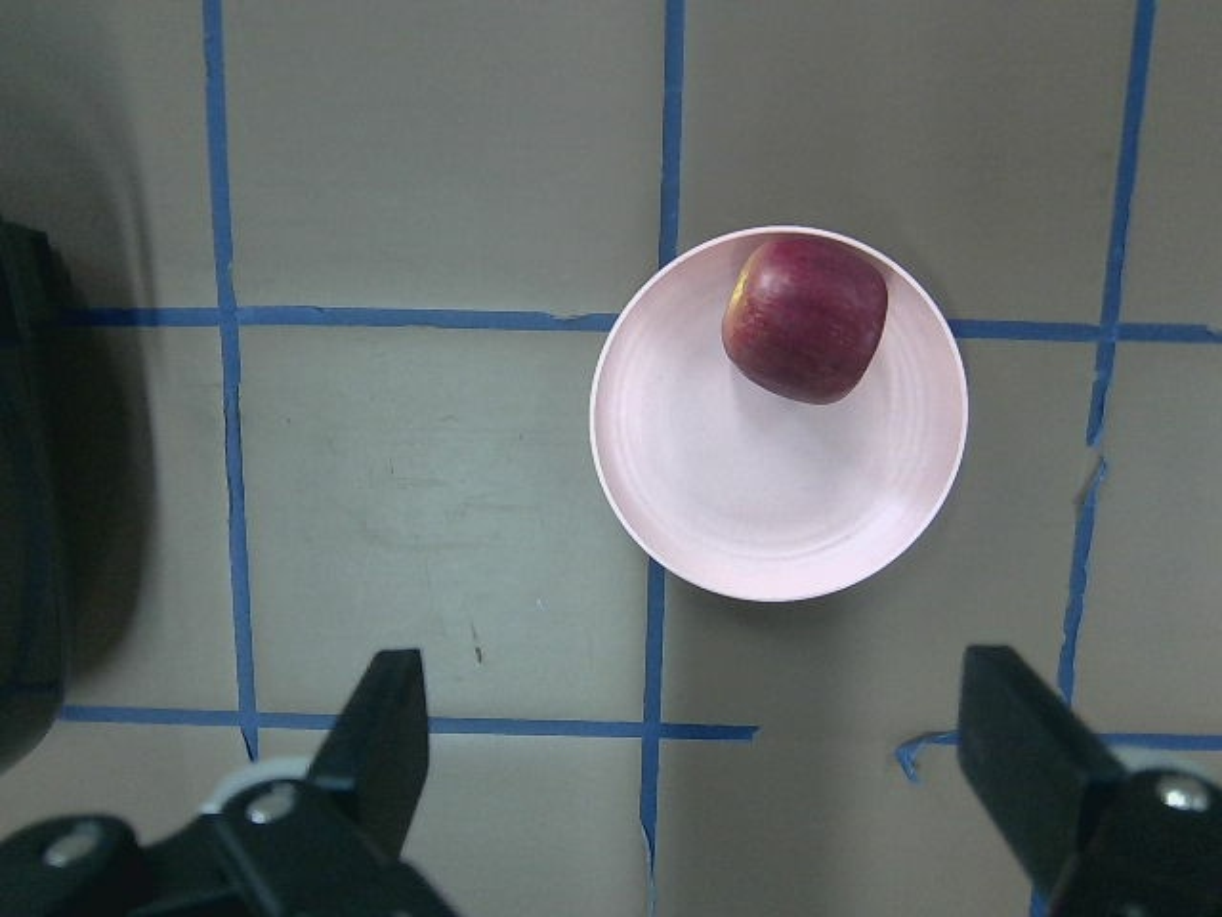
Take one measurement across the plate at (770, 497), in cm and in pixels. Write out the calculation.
Actual span ≈ 19.7 cm
Opposite edges: (590, 413), (967, 413)
Span in pixels = 967 − 590 = 377 px
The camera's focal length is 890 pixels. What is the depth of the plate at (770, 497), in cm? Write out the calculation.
Distance = focal length × actual span ÷ span in pixels = 890 × 19.7 ÷ 377 = 46.5 cm
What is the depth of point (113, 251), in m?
0.483
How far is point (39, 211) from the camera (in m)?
0.480
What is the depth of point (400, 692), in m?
0.130
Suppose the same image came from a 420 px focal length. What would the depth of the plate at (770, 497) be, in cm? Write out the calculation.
Distance = focal length × actual span ÷ span in pixels = 420 × 19.7 ÷ 377 = 21.9 cm
